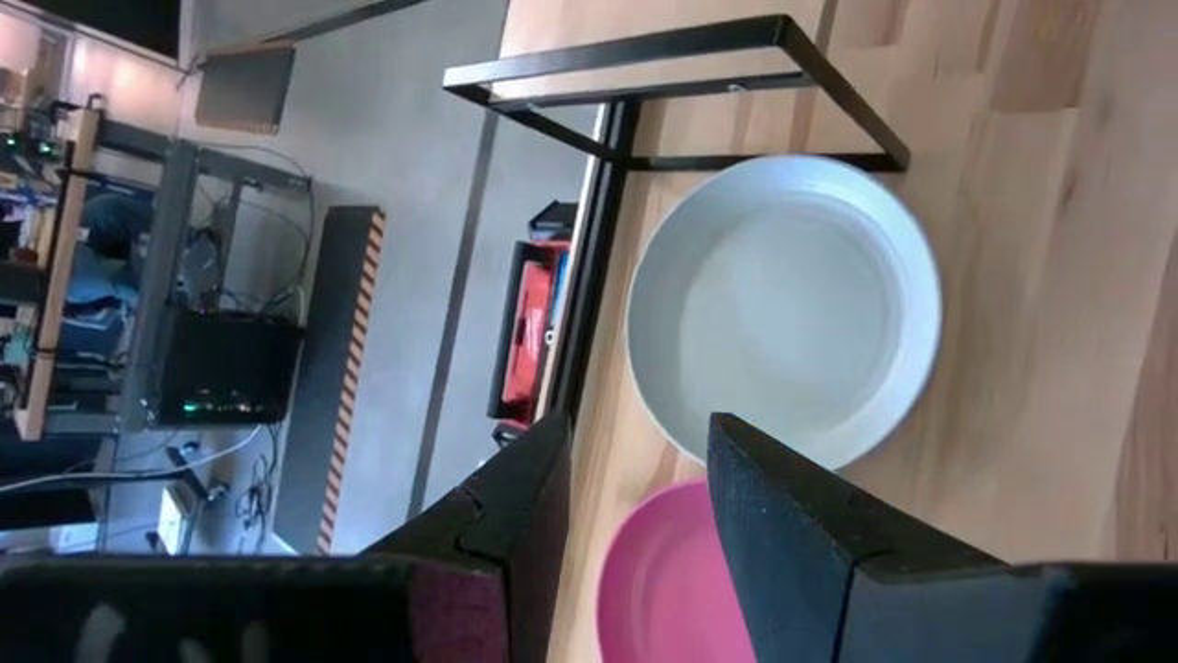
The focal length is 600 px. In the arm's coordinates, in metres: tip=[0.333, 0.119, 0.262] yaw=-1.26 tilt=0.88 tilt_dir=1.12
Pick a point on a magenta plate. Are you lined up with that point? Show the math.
Magenta plate: at (669, 608)
Where the gripper would land, going straight down: (956, 453)
Gap right in the image ~ -0.180 m
Gap up in the image ~ -0.101 m
Image right, in the arm's axes = (cos(yaw), sin(yaw)) = (cos(-1.26), sin(-1.26)) = (0.306, -0.952)
Image up, in the arm's axes = (-sin(yaw), cos(yaw)) = (0.952, 0.306)
Move = gap right * image right + gap up * image up = -0.180 * (0.306, -0.952) + (-0.101) * (0.952, 0.306) = (-0.151, 0.140) m
Goal = tip + move = (0.333, 0.119) + (-0.151, 0.140) = (0.182, 0.259) m
Length of the move = sqrt((-0.151)**2 + 0.140**2) = 0.206 m
Lined up (within 0.02 m)? 0.206 >= 0.02, so no
